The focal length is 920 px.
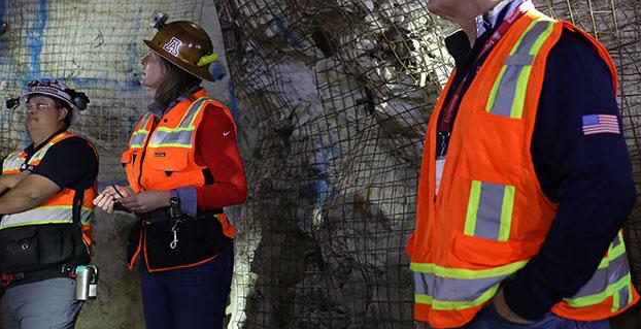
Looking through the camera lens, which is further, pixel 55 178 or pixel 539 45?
pixel 55 178

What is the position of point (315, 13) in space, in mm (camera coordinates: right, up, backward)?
(-24, 778, -4703)

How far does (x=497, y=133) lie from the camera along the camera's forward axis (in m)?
2.08

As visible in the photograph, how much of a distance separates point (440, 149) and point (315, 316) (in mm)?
2792

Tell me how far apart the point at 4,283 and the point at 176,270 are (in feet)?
2.75

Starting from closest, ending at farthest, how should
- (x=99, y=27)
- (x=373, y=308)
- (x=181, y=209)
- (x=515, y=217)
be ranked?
(x=515, y=217) < (x=181, y=209) < (x=373, y=308) < (x=99, y=27)

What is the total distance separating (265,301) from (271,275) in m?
0.15

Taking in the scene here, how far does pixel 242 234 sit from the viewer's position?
18.6ft

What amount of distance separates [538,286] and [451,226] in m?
0.25

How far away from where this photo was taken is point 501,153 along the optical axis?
6.82 feet

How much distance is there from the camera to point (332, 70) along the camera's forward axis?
4942mm

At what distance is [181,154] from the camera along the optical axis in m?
3.80

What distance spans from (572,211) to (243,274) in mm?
3773

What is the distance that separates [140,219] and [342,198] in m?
1.27

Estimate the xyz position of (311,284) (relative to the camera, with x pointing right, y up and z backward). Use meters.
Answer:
(-0.05, -0.65, -5.02)

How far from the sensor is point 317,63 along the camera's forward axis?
5029 millimetres

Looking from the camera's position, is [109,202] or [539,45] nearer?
[539,45]

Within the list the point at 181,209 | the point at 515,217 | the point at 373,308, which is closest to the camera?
the point at 515,217

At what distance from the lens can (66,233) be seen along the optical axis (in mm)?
3939

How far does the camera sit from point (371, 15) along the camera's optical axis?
4.42 meters

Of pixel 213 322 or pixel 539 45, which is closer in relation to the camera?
pixel 539 45

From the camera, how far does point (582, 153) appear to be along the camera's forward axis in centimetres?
198

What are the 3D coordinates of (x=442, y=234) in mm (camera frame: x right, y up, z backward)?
(288, -165, -2174)
